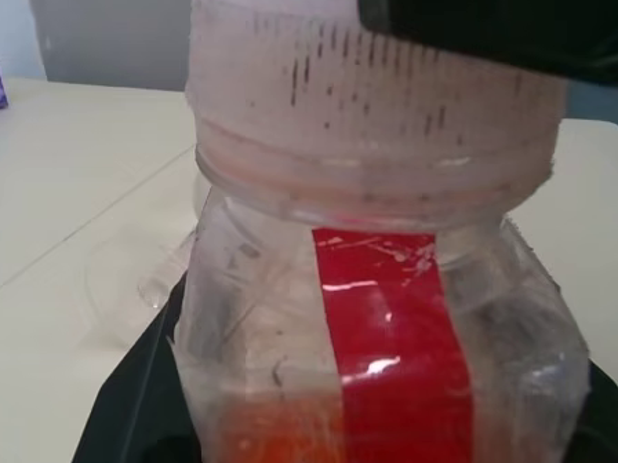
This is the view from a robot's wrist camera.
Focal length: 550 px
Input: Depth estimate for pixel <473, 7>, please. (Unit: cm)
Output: The camera is 6.1 cm from pixel <473, 7>.
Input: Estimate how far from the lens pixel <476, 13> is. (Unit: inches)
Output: 2.5 in from the camera.
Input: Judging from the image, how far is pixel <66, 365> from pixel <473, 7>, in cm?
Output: Just about 24.9 cm.
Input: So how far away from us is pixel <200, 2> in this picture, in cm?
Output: About 6.0 cm.
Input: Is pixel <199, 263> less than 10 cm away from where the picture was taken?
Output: Yes
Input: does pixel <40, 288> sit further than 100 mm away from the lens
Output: Yes
